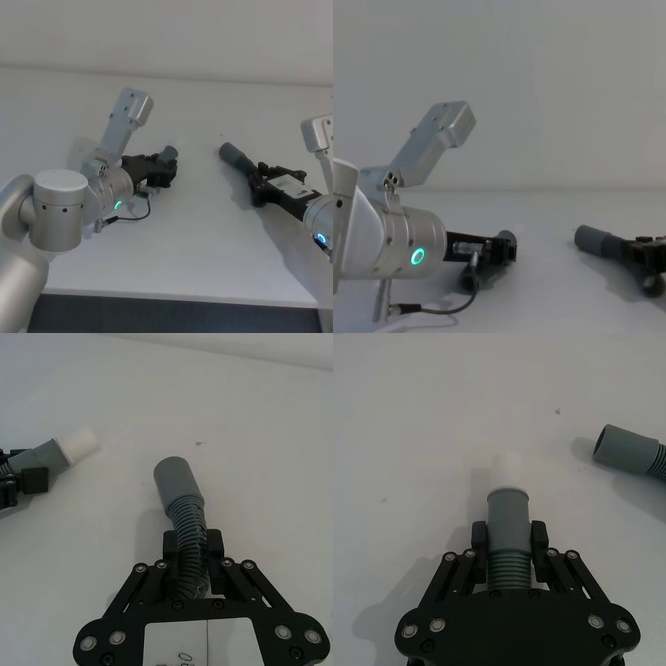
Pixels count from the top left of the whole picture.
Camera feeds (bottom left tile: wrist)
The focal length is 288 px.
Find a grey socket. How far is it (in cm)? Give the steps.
Pixel: (172, 479)
Opposite edges: (158, 490), (194, 478)
Size in the image = sqrt((194 - 158)^2 + (490 - 478)^2) = 38 px
Actual size ≈ 2.5 cm
Depth = focal length * actual size / size in the image = 288 * 2.5 / 38 = 18.9 cm
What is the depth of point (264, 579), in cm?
14.2
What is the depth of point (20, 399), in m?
0.277
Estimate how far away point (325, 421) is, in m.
0.243
